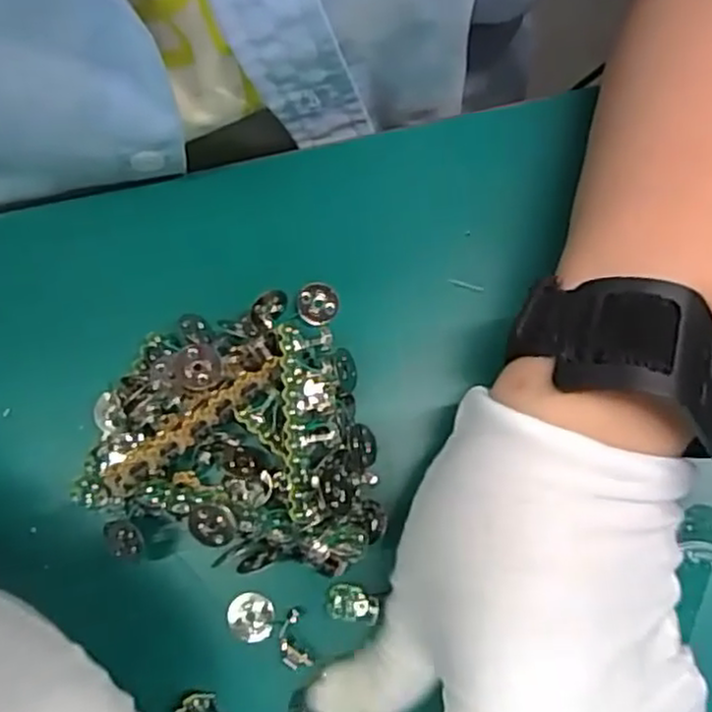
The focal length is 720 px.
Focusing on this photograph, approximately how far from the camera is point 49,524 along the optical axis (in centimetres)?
26.0

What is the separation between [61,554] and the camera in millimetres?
253

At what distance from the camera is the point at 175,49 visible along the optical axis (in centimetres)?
22.0

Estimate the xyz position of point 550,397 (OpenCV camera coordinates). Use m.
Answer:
(0.050, 0.011, 0.187)

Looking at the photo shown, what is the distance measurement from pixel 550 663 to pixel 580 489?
0.04m

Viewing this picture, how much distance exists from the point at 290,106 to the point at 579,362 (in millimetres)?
138

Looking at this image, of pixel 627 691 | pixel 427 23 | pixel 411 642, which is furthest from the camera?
pixel 427 23

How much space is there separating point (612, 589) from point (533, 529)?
0.093 feet

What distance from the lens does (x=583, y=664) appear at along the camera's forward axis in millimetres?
182

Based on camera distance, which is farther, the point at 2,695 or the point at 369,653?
the point at 369,653

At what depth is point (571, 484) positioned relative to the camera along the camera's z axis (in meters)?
0.18

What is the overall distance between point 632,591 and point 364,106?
0.627 ft

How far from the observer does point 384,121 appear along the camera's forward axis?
11.38 inches

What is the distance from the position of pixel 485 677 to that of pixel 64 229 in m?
0.24

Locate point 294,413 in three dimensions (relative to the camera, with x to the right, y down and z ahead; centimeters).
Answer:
(-2.0, 1.9, 23.8)

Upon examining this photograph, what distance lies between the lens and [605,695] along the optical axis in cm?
18.4

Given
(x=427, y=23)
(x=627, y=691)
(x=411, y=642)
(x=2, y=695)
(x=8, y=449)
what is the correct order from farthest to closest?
(x=8, y=449) > (x=427, y=23) > (x=411, y=642) > (x=627, y=691) > (x=2, y=695)

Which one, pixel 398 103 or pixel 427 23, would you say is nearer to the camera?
pixel 427 23

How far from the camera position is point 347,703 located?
223 millimetres

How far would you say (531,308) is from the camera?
0.20 meters

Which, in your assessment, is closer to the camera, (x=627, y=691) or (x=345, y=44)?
(x=627, y=691)

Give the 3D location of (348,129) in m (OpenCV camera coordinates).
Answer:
(-0.003, -0.090, 0.286)

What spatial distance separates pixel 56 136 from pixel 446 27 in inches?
5.12
